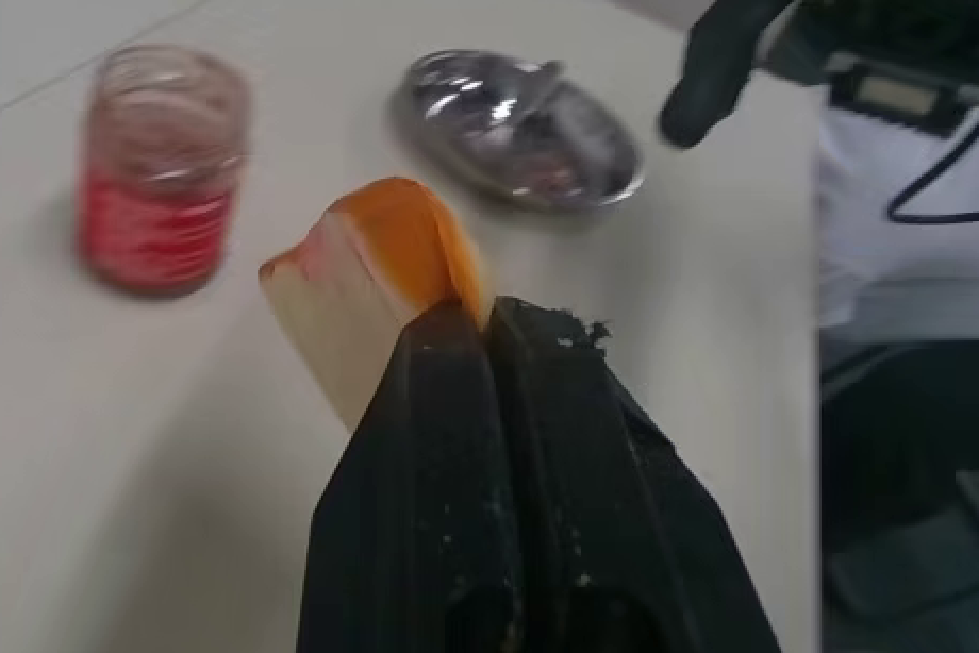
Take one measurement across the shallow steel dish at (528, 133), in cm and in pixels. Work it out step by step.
True size ≈ 13.2 cm
Edges: (406, 114), (640, 151)
Size in the image = sqrt((640 - 406)^2 + (151 - 114)^2) = 237 px
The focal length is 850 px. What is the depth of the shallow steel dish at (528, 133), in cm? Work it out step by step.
Depth = focal length * true size / size in the image = 850 * 13.2 / 237 = 47.3 cm
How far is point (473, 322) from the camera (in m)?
0.085
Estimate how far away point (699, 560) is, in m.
0.061
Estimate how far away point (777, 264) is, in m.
0.487
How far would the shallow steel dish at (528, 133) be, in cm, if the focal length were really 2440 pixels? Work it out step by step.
Depth = focal length * true size / size in the image = 2440 * 13.2 / 237 = 135.9 cm
